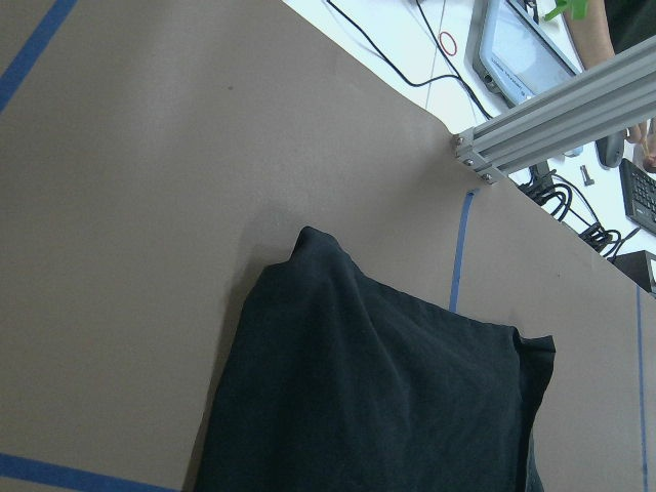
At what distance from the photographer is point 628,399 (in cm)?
63.8

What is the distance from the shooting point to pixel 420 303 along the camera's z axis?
1.444 ft

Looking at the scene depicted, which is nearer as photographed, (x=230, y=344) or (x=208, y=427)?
(x=208, y=427)

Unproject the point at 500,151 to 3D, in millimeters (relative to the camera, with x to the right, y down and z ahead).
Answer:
(179, -102, 496)

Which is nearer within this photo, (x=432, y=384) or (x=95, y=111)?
(x=95, y=111)

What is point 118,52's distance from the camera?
0.33m

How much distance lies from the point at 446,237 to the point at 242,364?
0.26 m

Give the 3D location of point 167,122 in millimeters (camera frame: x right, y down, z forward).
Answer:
(-114, -89, 337)

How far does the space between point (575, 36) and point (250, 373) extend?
1.12 meters

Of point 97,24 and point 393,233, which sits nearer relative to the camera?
point 97,24

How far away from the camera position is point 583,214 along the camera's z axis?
90.8 centimetres

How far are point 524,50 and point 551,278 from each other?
488 millimetres

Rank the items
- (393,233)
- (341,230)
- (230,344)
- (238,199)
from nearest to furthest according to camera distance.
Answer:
(230,344) → (238,199) → (341,230) → (393,233)

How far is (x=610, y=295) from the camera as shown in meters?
0.68

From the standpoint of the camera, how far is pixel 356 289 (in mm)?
366

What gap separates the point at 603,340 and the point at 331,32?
541mm

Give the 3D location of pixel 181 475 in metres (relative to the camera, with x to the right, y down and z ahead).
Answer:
(-0.090, 0.139, 0.292)

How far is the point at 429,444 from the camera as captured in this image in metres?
0.41

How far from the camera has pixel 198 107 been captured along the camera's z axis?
0.35 metres

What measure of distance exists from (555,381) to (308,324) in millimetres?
358

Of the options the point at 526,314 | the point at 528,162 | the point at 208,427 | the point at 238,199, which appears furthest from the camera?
the point at 526,314

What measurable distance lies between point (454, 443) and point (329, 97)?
0.33 meters

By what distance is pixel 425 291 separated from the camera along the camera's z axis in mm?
456
